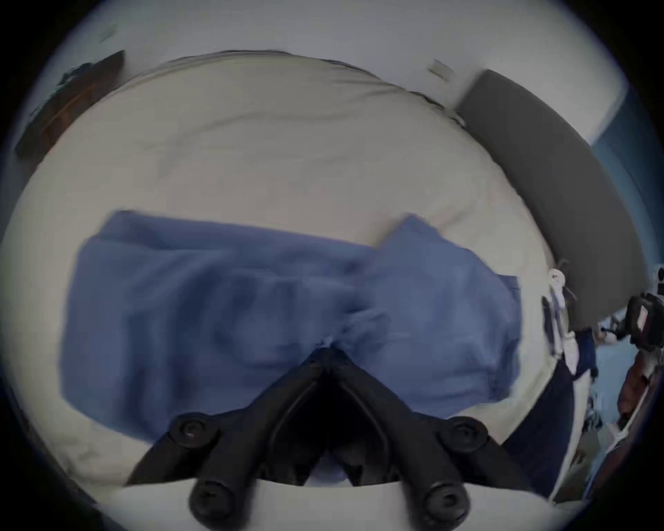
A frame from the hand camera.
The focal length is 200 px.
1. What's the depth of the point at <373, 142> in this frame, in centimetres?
roughly 26 cm
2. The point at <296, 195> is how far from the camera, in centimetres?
roughly 18 cm
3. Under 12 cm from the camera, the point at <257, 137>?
no
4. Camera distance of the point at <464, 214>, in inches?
roughly 11 in
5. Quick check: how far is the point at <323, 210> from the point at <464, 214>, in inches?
roughly 10 in
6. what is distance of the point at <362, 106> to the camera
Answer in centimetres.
roughly 34 cm
